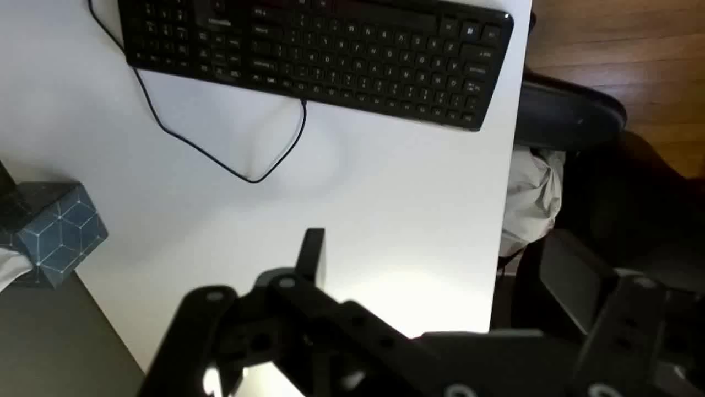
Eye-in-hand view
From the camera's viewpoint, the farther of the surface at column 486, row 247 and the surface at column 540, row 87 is the surface at column 486, row 247.
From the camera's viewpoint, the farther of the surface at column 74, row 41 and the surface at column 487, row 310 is the surface at column 487, row 310.
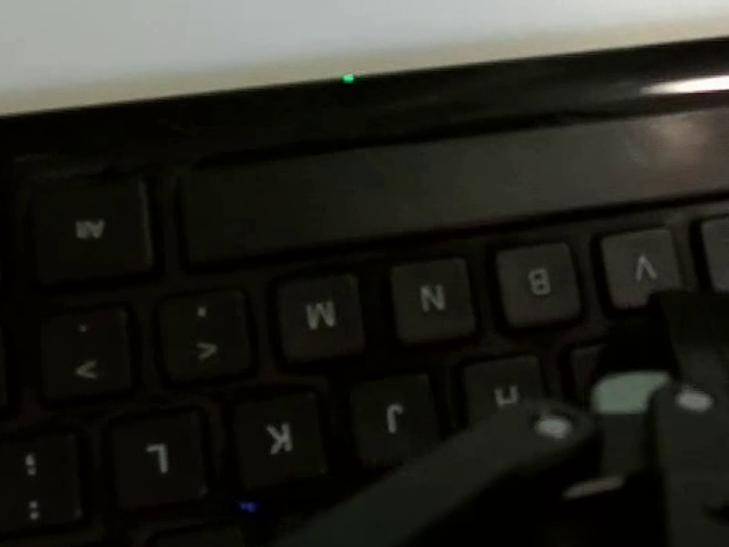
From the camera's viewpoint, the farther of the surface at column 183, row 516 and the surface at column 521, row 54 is the surface at column 521, row 54.
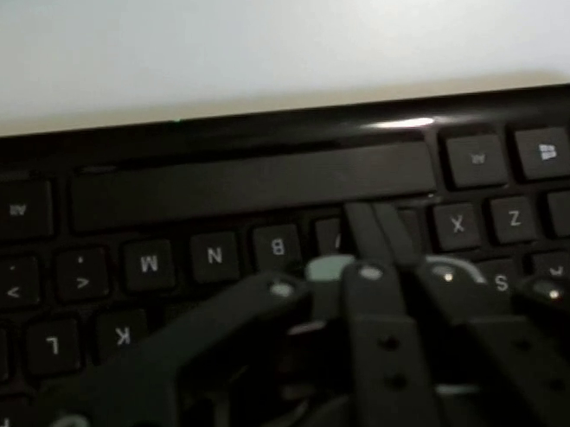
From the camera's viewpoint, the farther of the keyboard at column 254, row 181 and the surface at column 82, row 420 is the keyboard at column 254, row 181.
